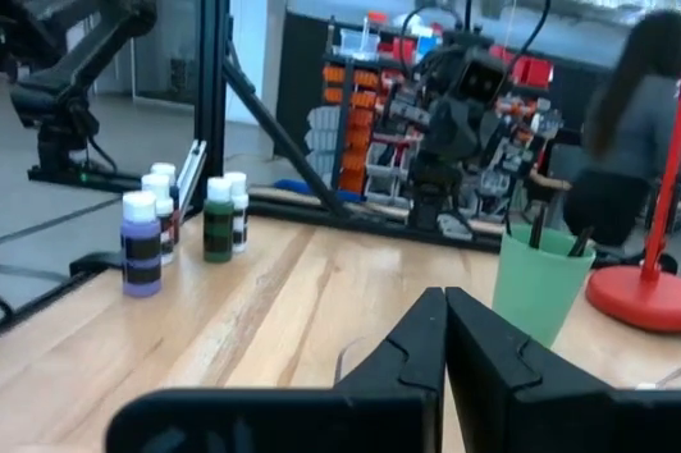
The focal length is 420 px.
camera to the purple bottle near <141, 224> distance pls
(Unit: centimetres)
38.1 centimetres, roughly.
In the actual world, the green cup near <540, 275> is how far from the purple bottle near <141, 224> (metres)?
Estimated: 0.365 metres.
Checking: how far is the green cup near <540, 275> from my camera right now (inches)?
Roughly 14.3 inches.
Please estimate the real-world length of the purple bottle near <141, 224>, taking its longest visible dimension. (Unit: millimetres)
Estimated 103 millimetres.
